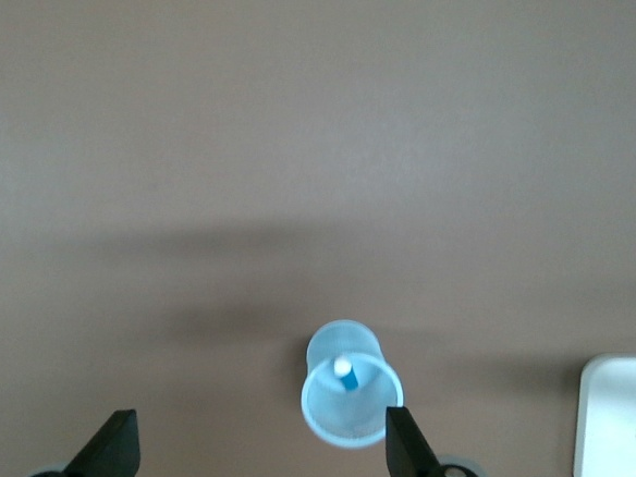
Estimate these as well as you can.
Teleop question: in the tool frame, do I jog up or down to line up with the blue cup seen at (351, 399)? down
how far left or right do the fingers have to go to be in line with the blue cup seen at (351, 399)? 0.08 metres to the right
